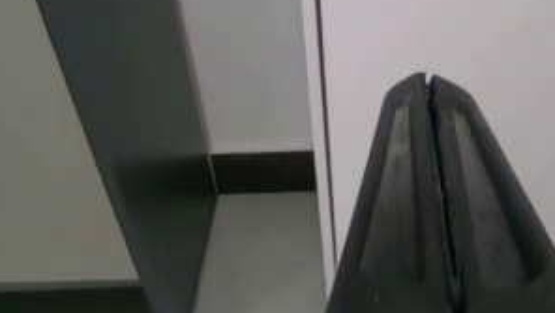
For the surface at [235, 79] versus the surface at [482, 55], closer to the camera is the surface at [482, 55].
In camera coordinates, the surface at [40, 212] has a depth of 25.8 inches.
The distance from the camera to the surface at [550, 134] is 21.9 inches.
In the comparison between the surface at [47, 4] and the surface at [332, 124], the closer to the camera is the surface at [47, 4].
